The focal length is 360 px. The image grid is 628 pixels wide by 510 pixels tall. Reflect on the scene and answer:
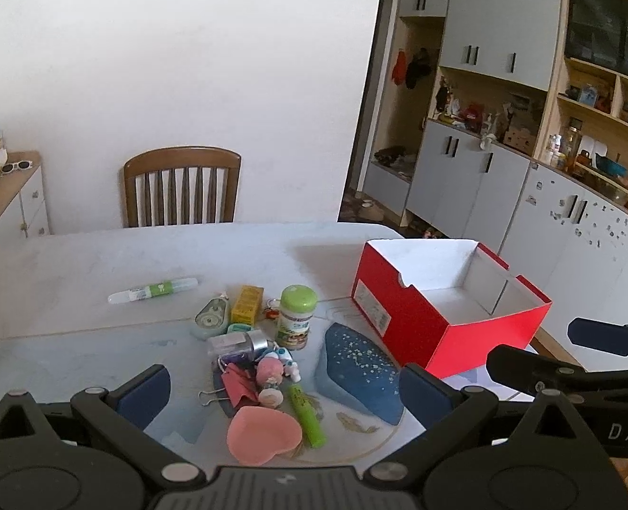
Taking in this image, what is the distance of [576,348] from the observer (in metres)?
1.650

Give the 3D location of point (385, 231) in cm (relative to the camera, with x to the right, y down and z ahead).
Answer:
(18.3, -6.3, 90.1)

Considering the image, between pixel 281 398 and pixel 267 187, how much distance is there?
3.986 ft

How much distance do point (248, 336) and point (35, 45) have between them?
49.03 inches

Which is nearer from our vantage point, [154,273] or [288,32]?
[154,273]

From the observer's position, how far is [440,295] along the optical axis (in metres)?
0.666

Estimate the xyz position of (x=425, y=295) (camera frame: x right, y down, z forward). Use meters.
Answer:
(0.215, 0.074, 0.654)

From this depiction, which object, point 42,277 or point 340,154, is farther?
point 340,154

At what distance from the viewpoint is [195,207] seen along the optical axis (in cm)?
136.1

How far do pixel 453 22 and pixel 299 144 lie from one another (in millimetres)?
1918

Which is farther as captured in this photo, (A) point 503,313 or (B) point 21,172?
(B) point 21,172

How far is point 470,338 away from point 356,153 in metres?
3.172

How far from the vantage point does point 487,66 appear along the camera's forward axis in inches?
79.58

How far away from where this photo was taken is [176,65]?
3.510 feet

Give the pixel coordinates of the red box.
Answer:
[445,308]

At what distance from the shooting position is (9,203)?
66.2 cm

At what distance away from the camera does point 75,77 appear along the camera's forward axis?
2.983 feet

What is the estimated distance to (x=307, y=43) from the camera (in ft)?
4.059
